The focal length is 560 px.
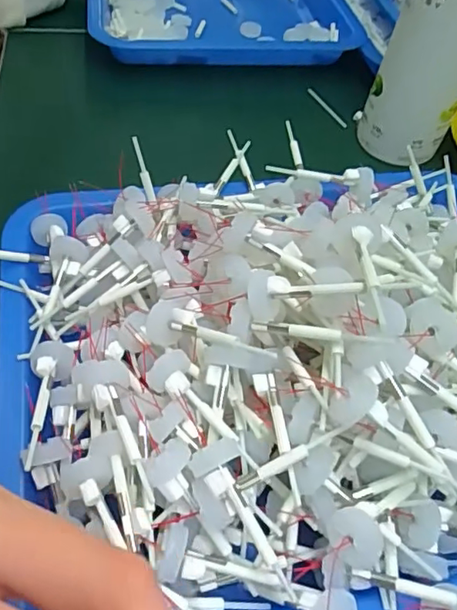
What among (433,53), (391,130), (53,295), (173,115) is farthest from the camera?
(173,115)

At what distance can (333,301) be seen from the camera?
0.241 metres

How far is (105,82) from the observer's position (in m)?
0.509

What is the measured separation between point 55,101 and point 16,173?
0.096 meters

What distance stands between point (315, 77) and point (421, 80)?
0.138 metres

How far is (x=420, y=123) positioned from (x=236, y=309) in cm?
27.9

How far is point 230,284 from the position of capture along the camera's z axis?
25.1cm

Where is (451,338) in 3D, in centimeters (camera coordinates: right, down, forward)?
(9.8, 1.4, 25.6)

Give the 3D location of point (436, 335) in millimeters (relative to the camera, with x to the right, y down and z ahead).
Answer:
(91, 13, 255)

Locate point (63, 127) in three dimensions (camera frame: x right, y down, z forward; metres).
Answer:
(-0.164, -0.176, 0.533)

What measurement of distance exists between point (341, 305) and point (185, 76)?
362 millimetres

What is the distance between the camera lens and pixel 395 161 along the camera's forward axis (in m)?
0.458

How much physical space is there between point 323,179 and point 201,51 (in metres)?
0.226

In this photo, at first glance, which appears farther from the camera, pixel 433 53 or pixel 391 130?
pixel 391 130

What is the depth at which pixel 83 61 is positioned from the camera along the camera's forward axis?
52.4 centimetres

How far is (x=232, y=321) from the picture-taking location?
24.4 centimetres

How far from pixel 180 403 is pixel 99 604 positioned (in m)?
0.111

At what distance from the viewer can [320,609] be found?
214 mm

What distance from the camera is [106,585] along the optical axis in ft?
0.425

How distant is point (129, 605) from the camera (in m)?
0.129

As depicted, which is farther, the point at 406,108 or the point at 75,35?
the point at 75,35

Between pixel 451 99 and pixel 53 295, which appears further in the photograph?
pixel 451 99

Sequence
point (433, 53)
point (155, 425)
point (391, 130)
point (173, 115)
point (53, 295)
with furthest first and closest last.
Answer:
point (173, 115) > point (391, 130) > point (433, 53) > point (53, 295) > point (155, 425)
